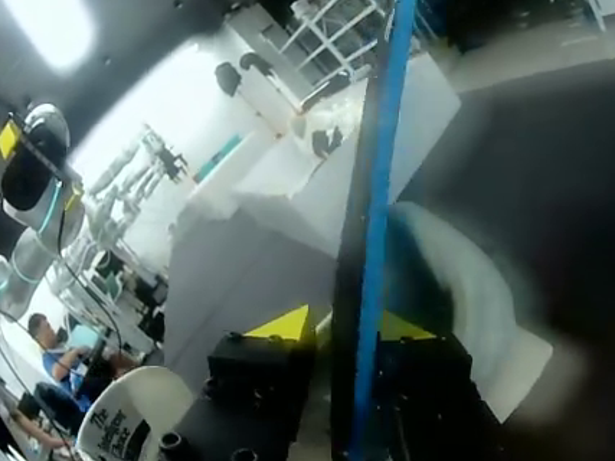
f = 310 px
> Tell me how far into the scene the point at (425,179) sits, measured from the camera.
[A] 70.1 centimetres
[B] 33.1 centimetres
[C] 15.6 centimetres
[B] 33.1 centimetres
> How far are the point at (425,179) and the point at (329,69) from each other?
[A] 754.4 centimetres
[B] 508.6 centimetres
[B] 508.6 centimetres
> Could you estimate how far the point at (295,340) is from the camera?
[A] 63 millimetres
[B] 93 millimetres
[B] 93 millimetres
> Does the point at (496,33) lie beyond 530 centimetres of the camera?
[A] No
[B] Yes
[A] No
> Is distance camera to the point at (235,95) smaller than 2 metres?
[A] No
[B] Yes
[A] No
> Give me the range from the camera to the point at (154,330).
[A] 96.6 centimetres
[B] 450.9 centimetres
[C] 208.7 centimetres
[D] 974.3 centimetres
[C] 208.7 centimetres
